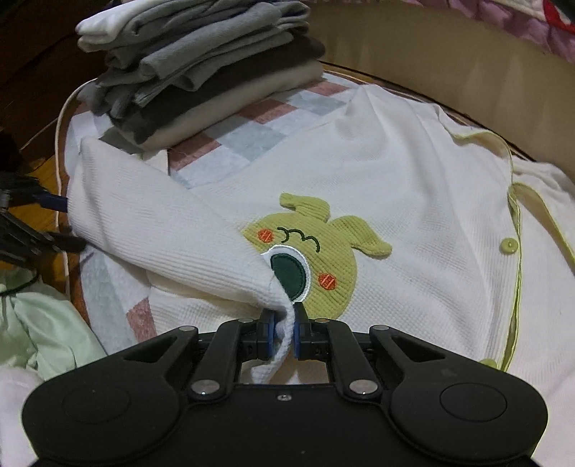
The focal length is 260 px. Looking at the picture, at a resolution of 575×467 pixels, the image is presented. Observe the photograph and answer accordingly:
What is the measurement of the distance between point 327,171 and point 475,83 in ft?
1.062

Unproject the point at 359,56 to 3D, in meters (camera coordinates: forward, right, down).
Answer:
(0.426, 0.160, -0.401)

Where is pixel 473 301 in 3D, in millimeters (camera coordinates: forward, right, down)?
(145, 129, 33)

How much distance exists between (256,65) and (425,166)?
0.888 ft

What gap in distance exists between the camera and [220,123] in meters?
0.342

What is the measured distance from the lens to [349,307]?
0.524 ft

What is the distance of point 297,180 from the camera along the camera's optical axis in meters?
0.238

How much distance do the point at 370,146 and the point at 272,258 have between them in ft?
0.565

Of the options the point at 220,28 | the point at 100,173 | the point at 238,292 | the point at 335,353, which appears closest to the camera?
the point at 335,353

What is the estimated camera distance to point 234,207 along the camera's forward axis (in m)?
0.225

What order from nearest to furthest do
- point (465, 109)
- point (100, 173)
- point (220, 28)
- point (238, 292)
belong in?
point (238, 292), point (100, 173), point (220, 28), point (465, 109)

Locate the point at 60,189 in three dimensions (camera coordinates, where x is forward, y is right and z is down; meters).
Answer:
(0.330, -0.375, -0.107)

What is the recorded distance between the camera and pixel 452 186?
21.1 centimetres

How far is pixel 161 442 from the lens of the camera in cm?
3.9

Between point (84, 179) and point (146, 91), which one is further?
point (146, 91)

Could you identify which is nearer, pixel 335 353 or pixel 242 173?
pixel 335 353

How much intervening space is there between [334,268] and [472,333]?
10.5 cm

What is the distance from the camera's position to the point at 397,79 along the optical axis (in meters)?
0.397

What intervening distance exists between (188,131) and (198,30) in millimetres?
138

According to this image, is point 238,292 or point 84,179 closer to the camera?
point 238,292

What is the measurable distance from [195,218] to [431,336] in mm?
163

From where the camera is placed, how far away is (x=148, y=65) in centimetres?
20.5

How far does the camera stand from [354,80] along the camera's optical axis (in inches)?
16.37
